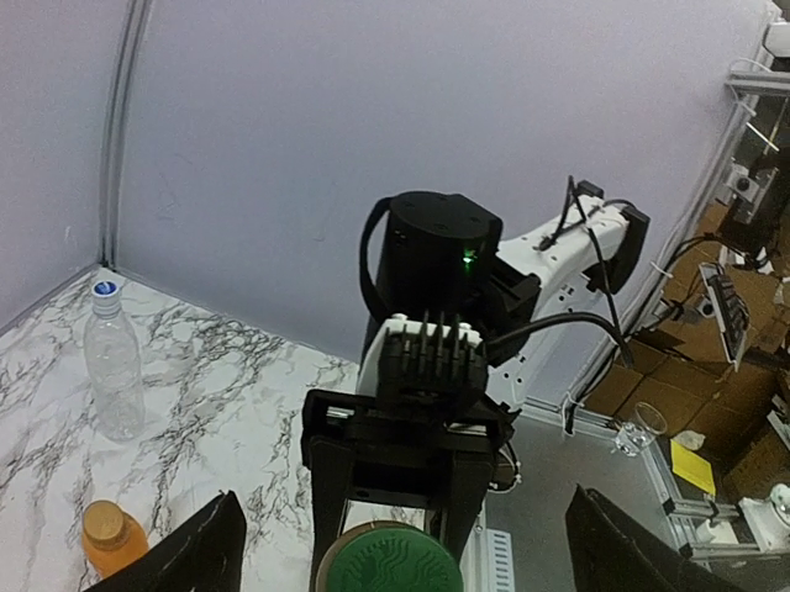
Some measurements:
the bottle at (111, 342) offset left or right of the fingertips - left by 0.30 m
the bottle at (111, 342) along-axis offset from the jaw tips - 0.24 m
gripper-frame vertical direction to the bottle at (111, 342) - down
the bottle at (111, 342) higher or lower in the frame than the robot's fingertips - higher
